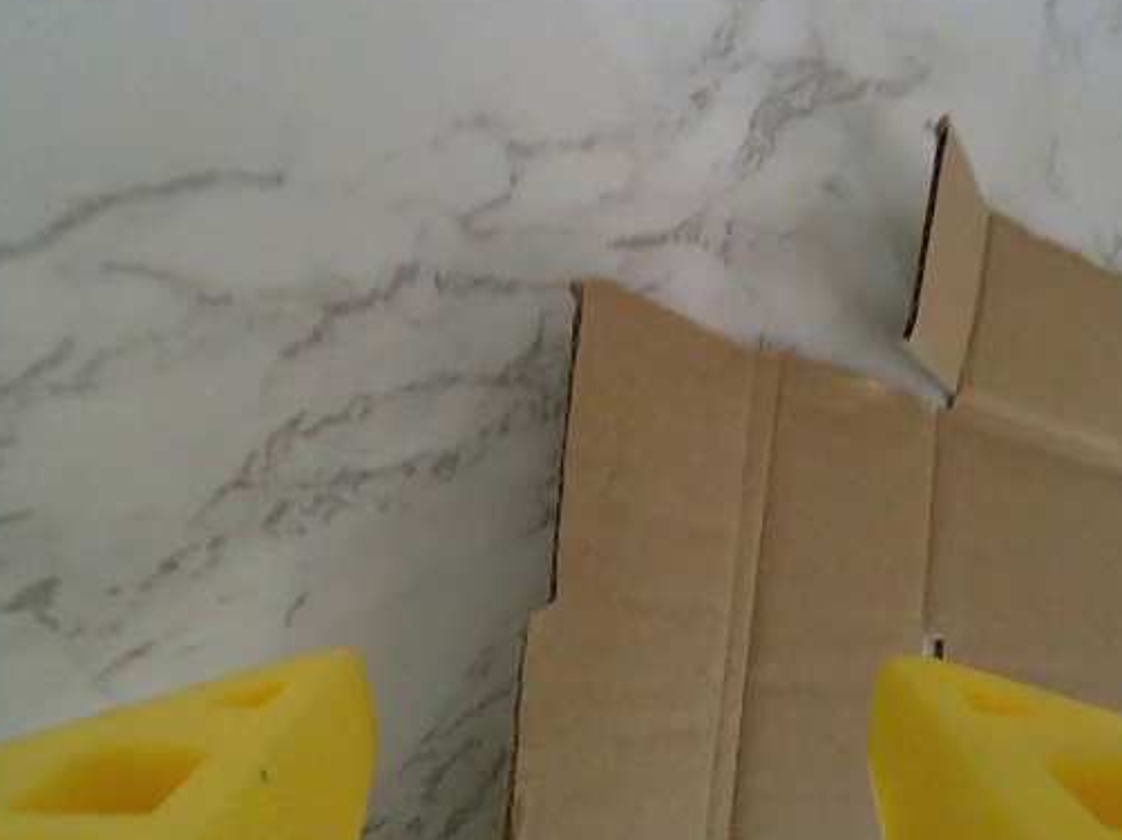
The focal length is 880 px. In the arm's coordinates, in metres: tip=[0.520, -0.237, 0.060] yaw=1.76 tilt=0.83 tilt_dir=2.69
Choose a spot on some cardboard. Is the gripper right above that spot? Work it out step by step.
Cardboard: at (1105, 530)
Where the gripper would land: (461, 651)
Offset right in the image ~ 0.179 m
Offset up in the image ~ 0.019 m
Image right, in the arm's axes = (cos(yaw), sin(yaw)) = (cos(1.76), sin(1.76)) = (-0.188, 0.982)
Image up, in the arm's axes = (-sin(yaw), cos(yaw)) = (-0.982, -0.188)
Move = offset right * image right + offset up * image up = 0.179 * (-0.188, 0.982) + 0.019 * (-0.982, -0.188) = (-0.052, 0.172) m
Target = tip + move = (0.520, -0.237) + (-0.052, 0.172) = (0.468, -0.065) m
Distance to move = sqrt((-0.052)**2 + 0.172**2) = 0.180 m
Lined up (within 0.02 m)? 0.180 >= 0.02, so no
